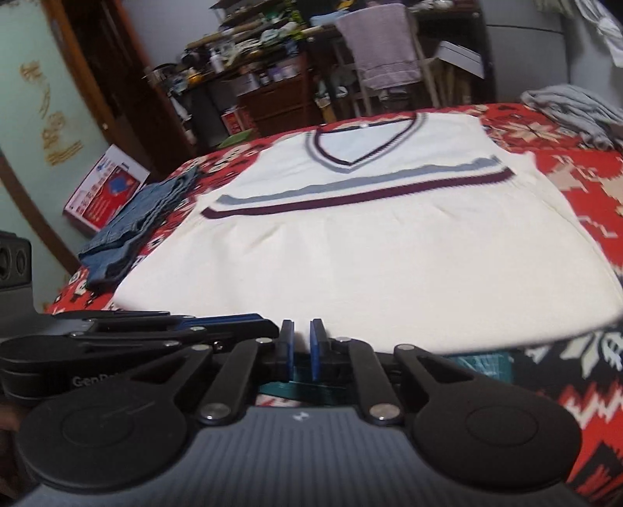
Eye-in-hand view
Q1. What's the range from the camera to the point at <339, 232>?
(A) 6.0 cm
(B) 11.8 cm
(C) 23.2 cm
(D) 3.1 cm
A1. (C) 23.2 cm

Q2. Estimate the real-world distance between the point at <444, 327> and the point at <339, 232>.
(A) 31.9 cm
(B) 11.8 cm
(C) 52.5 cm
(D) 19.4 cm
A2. (B) 11.8 cm

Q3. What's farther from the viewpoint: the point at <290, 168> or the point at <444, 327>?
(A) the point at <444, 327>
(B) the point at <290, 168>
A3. (B) the point at <290, 168>

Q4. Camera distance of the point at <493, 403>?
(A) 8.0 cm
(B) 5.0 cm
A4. (B) 5.0 cm

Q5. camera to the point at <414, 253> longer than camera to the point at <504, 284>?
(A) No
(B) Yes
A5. (B) Yes

